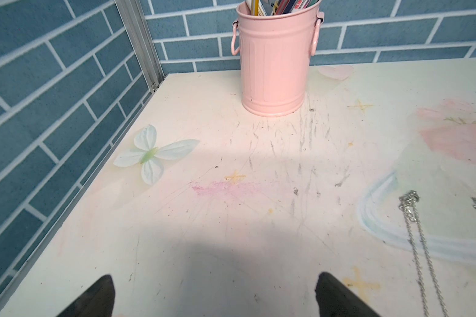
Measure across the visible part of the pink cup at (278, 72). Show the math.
True size ≈ 11.3 cm
Opposite edges: (276, 15), (281, 115)
Apparent size = √((281 - 276)² + (115 - 15)²) = 100 px
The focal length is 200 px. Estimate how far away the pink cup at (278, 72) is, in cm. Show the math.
Depth = focal length · true size / apparent size = 200 · 11.3 / 100 = 22.6 cm
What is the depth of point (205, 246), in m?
0.19
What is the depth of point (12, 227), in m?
0.26
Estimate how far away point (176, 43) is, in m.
0.39
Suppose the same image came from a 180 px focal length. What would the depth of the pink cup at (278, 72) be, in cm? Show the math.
Depth = focal length · true size / apparent size = 180 · 11.3 / 100 = 20.3 cm
